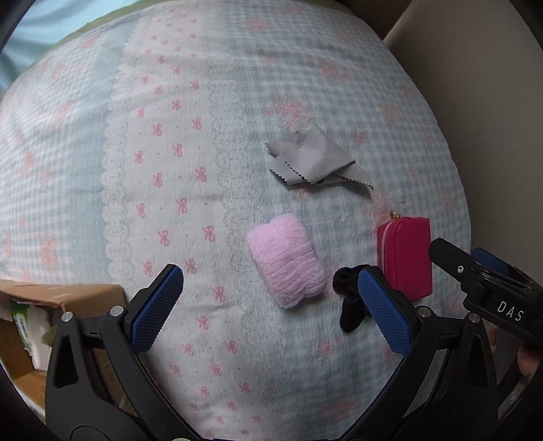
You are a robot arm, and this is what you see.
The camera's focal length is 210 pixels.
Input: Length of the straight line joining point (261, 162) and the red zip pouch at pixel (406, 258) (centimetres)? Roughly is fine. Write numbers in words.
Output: Nineteen centimetres.
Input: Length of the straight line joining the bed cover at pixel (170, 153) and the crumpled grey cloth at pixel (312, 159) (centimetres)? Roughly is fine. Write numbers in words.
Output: Fifteen centimetres.
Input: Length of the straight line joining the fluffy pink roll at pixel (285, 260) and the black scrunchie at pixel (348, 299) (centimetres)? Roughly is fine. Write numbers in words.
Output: Nine centimetres.
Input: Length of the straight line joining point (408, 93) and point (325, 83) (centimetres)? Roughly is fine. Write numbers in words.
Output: Nineteen centimetres.
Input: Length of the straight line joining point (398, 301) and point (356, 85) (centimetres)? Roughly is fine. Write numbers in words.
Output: Thirty-one centimetres.
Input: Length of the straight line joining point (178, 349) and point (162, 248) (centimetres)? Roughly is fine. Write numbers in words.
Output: Eleven centimetres.
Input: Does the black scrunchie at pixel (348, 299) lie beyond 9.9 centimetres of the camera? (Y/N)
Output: Y.
